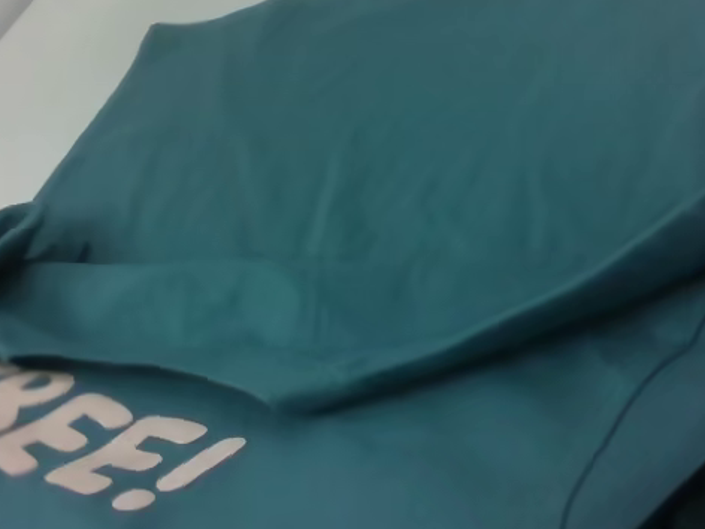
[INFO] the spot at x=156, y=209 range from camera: 51.8 cm
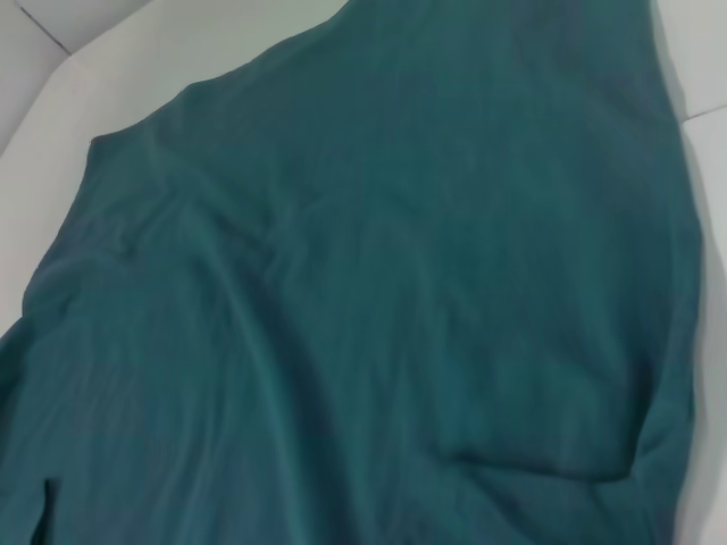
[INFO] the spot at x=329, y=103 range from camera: 48.1 cm
